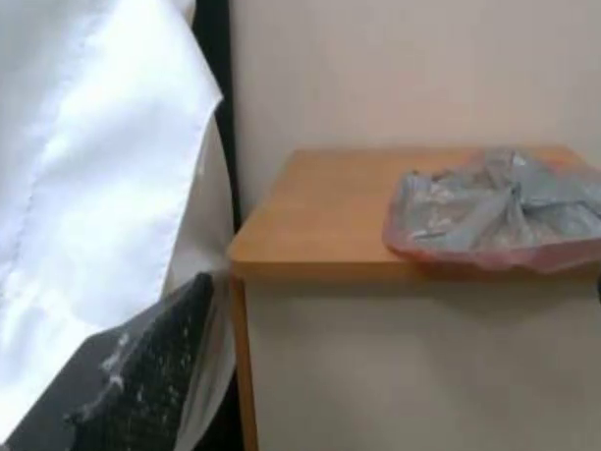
Judging by eye, the bag at (525, 211) is 16.8 inches from the camera.
The point at (319, 388) sits 17.7 inches from the camera.
As for the point at (471, 280) and the point at (238, 148), the farther away is the point at (238, 148).
